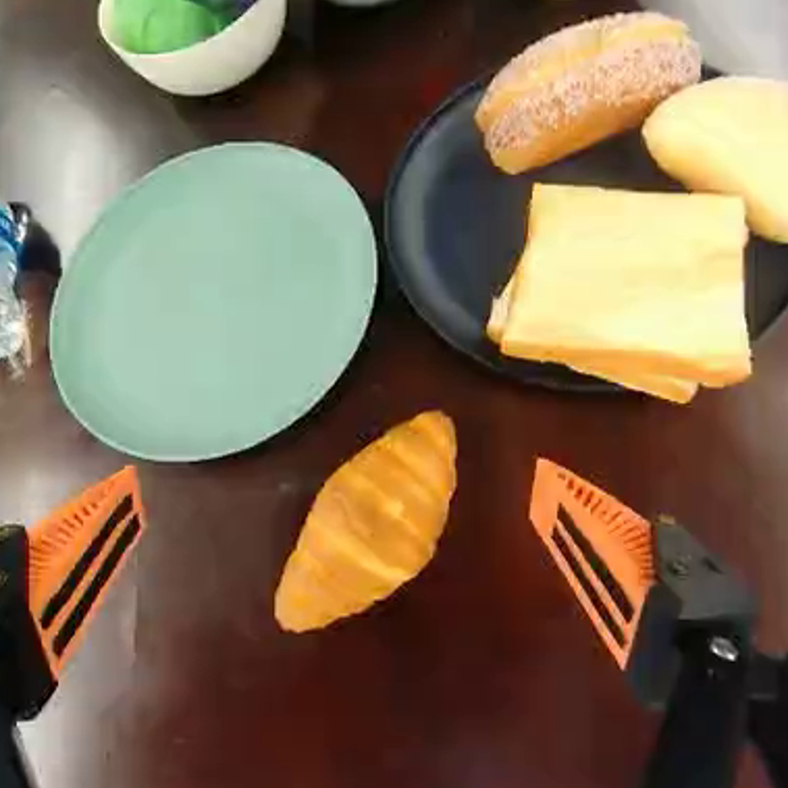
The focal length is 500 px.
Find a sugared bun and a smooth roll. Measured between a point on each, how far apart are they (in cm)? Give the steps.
Sugared bun: at (585, 86), depth ≈ 29.8 cm
Smooth roll: at (753, 156), depth ≈ 26.3 cm
Gap in the image plane ≈ 9.4 cm
Depth gap = 29.8 - 26.3 = 3.5 cm
Distance = √(gap in the image plane² + depth gap²) = √(9.4² + 3.5²) = 10.0 cm
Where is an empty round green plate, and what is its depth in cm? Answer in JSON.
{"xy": [213, 302], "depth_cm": 37.1}
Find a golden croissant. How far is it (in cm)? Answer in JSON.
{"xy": [369, 522], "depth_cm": 25.3}
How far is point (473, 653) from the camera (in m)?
0.26
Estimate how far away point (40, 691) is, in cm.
12.0
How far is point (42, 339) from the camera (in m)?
0.40
